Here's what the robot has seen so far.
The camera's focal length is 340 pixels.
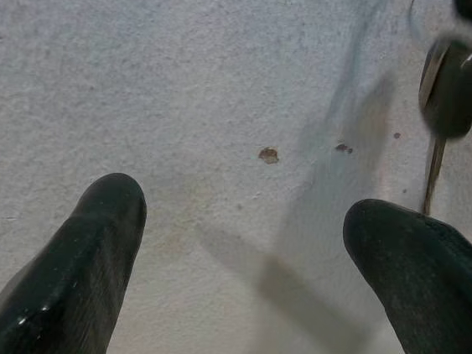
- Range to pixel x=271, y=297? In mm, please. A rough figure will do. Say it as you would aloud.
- two hundred seven millimetres
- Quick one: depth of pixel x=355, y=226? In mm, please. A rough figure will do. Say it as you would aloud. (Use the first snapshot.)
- one hundred millimetres
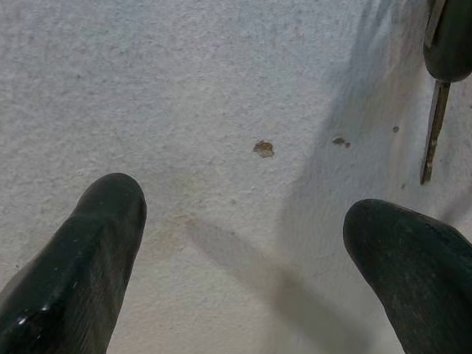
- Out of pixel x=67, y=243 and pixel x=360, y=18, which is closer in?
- pixel x=67, y=243
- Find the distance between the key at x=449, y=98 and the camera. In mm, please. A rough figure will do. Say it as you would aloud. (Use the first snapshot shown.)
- one hundred fifty-eight millimetres
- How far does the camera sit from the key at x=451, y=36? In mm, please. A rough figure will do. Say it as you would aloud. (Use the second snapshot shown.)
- one hundred seventeen millimetres
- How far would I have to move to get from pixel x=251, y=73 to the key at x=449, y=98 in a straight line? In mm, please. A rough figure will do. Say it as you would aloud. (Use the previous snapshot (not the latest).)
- ninety-five millimetres
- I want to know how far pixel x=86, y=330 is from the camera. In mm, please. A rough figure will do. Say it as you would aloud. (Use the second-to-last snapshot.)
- sixty-three millimetres
